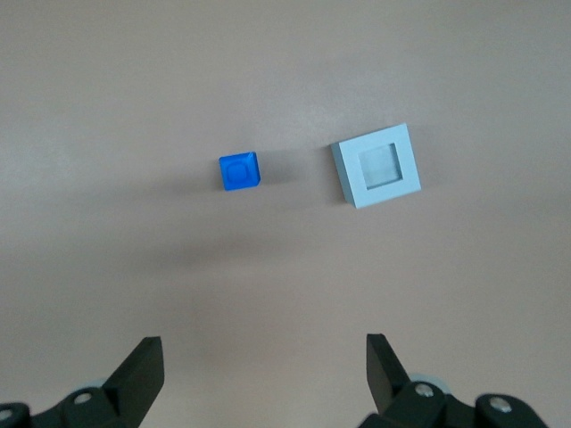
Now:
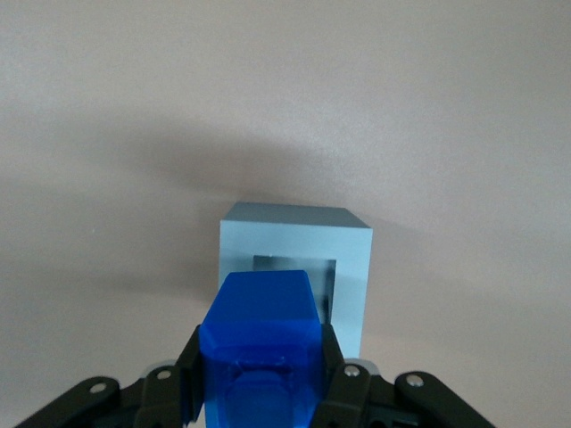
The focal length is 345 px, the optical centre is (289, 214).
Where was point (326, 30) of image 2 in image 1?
[346, 40]
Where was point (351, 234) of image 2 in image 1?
[396, 128]
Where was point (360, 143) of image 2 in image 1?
[382, 89]
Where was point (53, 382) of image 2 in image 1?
[267, 272]
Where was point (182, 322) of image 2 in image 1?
[322, 217]
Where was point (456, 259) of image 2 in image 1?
[455, 133]
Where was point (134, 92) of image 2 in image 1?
[262, 106]
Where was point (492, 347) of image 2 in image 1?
[494, 175]
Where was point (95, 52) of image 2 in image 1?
[238, 94]
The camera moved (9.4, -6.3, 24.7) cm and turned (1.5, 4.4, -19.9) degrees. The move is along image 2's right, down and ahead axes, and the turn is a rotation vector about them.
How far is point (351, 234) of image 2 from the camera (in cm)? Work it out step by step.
Same point in image 1: (396, 128)
Lens distortion: small
With the camera's turn undone = (396, 128) rotated by (-1.5, -4.4, 19.9) degrees = (388, 175)
Shift in y = 175 − 234 = -59 px
Pixels from centre = 175 − 214 = -39 px
Depth = (focal length × move down − pixels from centre × move ahead) / shift = (345 × (-6.3) − (-39) × 24.7) / (-59) = (-2173.5 − (-963.3)) / (-59) = -1210.2 / (-59) = 20.5 cm
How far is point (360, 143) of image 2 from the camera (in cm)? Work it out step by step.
Same point in image 1: (382, 89)
Lens distortion: small
With the camera's turn undone = (382, 89) rotated by (-1.5, -4.4, 19.9) degrees = (388, 135)
Shift in x = 388 − 360 = 28 px
Pixels from centre = 388 − 289 = 99 px
Depth = (focal length × move right − pixels from centre × move ahead) / shift = (345 × 9.4 − 99 × 24.7) / 28 = (3243 − 2445.3) / 28 = 797.7 / 28 = 28.5 cm
